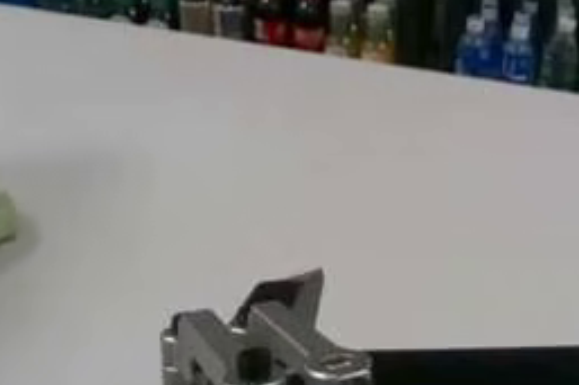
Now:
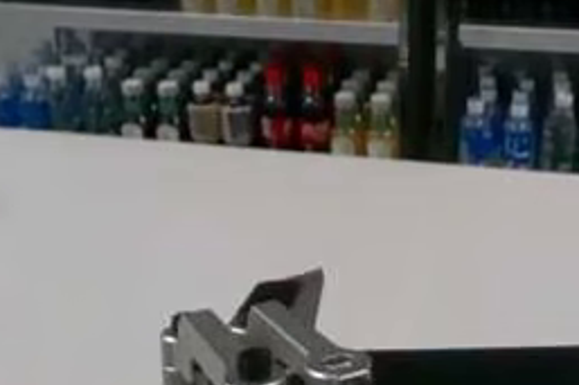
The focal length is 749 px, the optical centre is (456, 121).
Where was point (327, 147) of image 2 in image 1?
[321, 50]
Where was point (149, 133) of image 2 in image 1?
[139, 27]
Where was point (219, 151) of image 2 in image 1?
[198, 43]
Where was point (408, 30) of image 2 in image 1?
out of view
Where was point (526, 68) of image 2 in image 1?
out of view
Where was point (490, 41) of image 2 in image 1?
out of view
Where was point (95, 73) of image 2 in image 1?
out of view
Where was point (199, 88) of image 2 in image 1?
out of view
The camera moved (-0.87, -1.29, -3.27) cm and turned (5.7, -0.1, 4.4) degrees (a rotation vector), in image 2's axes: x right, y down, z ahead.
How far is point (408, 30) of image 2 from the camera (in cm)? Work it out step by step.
Match in image 1: out of view, so can't triangulate
Estimated depth: about 128.5 cm
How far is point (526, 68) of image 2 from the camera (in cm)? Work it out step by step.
Match in image 1: out of view, so can't triangulate
Estimated depth: about 158.6 cm
